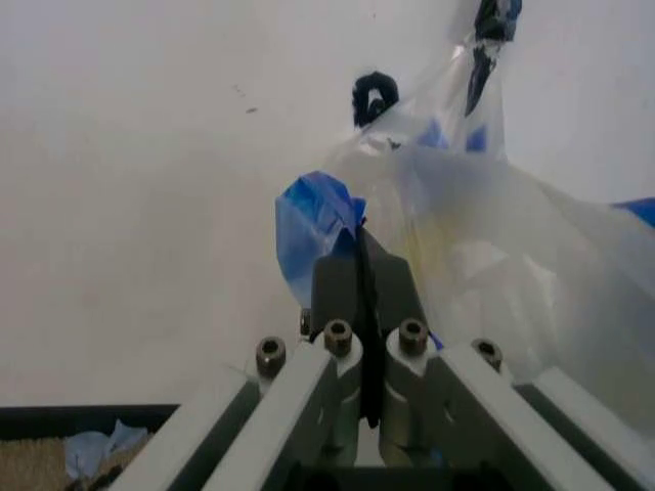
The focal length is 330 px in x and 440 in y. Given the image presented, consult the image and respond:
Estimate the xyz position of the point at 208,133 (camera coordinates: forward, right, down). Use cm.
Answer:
(35.6, -12.8, -9.1)

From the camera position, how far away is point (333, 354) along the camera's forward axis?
0.085 meters

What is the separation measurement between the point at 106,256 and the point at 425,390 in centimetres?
41.9

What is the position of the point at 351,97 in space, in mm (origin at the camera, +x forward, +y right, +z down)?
(382, 28, -128)

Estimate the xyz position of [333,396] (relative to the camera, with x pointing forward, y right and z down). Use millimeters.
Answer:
(79, 1, 27)

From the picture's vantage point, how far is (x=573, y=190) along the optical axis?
54.2 cm

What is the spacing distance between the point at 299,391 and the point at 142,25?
0.328 metres

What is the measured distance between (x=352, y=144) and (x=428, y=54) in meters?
0.114

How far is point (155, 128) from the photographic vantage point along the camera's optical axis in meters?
0.339

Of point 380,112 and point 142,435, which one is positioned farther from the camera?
point 142,435

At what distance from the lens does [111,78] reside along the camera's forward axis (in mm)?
309

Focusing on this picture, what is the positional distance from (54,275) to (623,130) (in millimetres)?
796

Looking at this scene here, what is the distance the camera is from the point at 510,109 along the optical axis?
441 millimetres

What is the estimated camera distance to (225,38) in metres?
0.320

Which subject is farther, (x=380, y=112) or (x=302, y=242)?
(x=380, y=112)

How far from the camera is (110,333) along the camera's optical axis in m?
0.437

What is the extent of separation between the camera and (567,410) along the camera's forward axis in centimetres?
6.4

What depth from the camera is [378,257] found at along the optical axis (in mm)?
117

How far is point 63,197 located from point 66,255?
58 millimetres

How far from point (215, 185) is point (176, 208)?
0.049m

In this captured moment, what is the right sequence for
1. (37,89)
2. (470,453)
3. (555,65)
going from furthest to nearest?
(555,65) > (37,89) > (470,453)

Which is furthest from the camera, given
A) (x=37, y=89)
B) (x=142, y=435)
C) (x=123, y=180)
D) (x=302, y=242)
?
(x=142, y=435)

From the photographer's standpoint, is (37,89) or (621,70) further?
(621,70)
